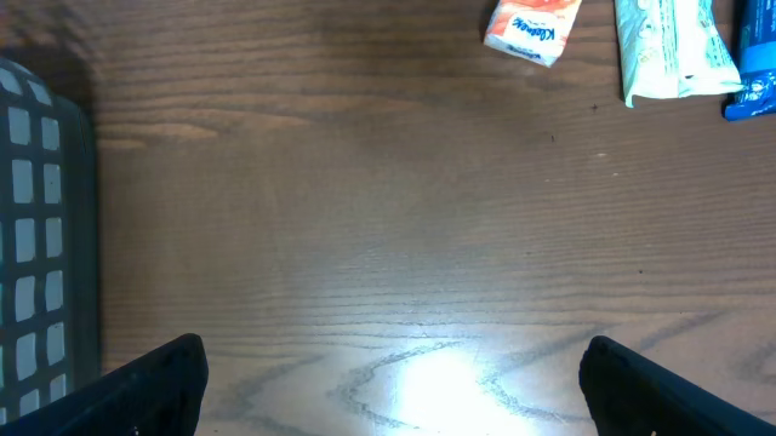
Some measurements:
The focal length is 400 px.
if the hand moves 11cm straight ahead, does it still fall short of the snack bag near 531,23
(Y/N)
Y
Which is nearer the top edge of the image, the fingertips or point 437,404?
The fingertips are nearer the top of the image than point 437,404.
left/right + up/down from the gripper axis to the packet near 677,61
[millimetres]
Shift 198mm right and 52mm up.
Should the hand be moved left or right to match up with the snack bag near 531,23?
Right, I think.
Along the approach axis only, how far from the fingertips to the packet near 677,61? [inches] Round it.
9in forward.
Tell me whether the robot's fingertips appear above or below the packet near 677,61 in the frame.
In the frame, the robot's fingertips are below the packet near 677,61.
